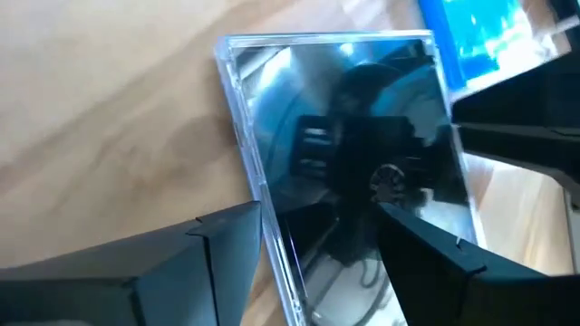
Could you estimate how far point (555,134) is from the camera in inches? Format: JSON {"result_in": 5.3}
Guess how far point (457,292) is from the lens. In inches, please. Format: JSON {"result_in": 2.4}
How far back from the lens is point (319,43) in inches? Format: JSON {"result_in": 5.0}
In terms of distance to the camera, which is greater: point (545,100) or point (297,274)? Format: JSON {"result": "point (545,100)"}
